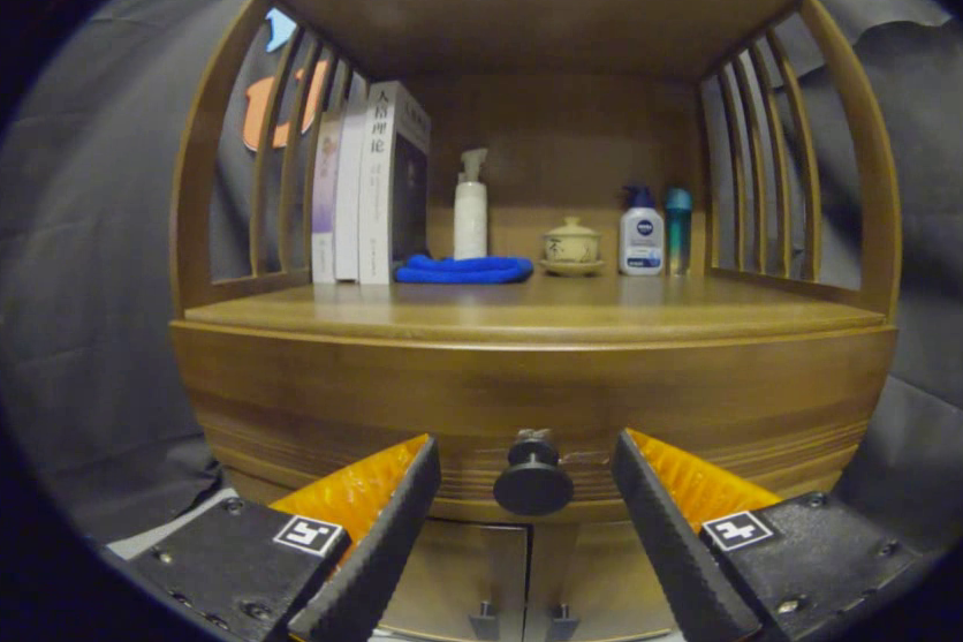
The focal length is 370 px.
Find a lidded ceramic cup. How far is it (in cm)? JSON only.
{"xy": [571, 246], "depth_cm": 44.5}
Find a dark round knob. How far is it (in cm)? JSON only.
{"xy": [533, 484], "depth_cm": 13.1}
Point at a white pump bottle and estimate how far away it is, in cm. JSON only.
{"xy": [470, 206], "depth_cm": 46.4}
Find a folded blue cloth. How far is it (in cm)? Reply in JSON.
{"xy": [462, 270], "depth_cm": 38.3}
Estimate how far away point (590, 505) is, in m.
0.181
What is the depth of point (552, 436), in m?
0.178
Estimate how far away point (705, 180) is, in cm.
49.5
